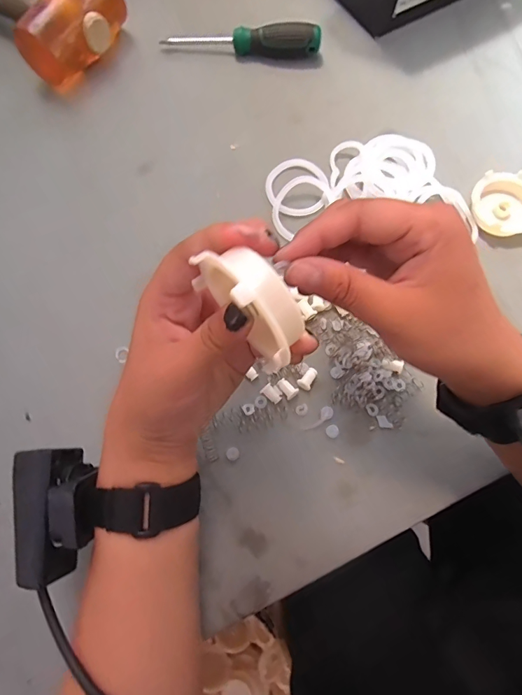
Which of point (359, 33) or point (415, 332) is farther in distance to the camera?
point (359, 33)

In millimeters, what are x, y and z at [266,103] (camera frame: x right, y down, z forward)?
(5, -242, 395)

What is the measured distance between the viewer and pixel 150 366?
195 mm

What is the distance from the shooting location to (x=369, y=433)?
0.299m

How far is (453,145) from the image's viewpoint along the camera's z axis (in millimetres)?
376

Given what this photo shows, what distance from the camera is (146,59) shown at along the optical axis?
16.06 inches

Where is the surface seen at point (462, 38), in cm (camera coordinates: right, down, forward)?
(21.3, -32.8, 42.2)

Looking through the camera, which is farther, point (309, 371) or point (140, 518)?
point (309, 371)

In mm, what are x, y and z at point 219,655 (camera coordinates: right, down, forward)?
(-65, 480, 622)

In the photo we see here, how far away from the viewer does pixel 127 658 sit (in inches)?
8.32

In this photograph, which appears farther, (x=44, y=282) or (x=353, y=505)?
(x=44, y=282)

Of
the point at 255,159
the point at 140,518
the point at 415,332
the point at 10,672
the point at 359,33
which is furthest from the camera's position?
the point at 359,33

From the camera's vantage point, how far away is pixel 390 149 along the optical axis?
37.0 cm

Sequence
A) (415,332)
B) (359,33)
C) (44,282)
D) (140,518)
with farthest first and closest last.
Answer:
(359,33)
(44,282)
(140,518)
(415,332)

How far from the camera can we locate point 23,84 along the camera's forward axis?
396 mm

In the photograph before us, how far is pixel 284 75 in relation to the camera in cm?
40.6

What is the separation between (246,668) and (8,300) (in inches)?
24.61

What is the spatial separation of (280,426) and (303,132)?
0.928ft

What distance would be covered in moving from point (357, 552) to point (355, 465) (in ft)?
0.189

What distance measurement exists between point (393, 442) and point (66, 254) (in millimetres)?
308

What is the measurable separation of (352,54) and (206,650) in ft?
2.721

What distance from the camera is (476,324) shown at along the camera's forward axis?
17.6cm

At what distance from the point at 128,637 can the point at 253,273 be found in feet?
0.674
